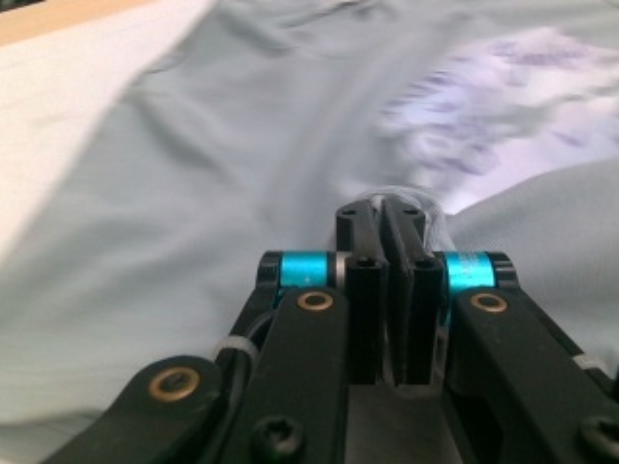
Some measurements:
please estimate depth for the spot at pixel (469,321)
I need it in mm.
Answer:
68
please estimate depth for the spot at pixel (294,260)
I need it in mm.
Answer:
91
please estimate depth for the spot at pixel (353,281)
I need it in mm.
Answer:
83
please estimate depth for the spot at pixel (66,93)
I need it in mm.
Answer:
254
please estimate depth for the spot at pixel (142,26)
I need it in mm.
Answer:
296
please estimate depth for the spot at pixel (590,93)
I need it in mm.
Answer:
231
